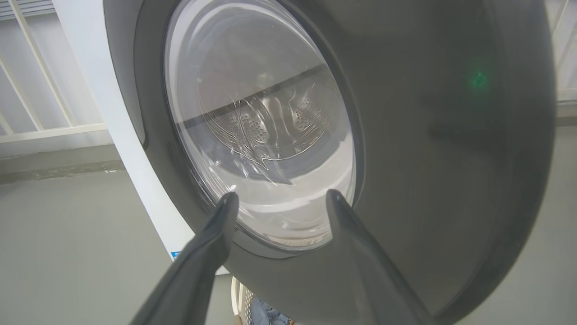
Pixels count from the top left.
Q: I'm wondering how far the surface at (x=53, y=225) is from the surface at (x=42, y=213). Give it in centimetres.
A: 12.6 centimetres
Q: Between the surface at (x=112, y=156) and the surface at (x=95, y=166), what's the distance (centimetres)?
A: 8.9 centimetres
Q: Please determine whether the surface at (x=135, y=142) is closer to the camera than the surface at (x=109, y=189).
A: yes
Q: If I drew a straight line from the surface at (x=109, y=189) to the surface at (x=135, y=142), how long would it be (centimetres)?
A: 78.5 centimetres
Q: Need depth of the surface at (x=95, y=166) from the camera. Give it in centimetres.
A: 104.2 centimetres
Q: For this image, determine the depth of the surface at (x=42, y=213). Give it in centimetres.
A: 85.2 centimetres
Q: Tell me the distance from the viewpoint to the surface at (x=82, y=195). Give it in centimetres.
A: 94.1 centimetres
